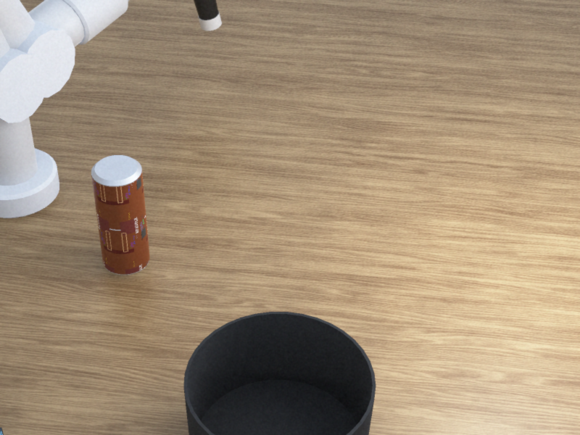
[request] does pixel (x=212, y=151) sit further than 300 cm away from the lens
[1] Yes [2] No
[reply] 2
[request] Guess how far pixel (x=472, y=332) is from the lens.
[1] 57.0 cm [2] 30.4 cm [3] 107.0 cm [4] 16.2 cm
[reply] 3
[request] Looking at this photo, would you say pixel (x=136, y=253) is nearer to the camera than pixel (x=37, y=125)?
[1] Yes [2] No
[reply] 1
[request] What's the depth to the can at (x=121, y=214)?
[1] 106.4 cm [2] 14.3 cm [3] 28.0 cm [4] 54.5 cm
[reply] 1
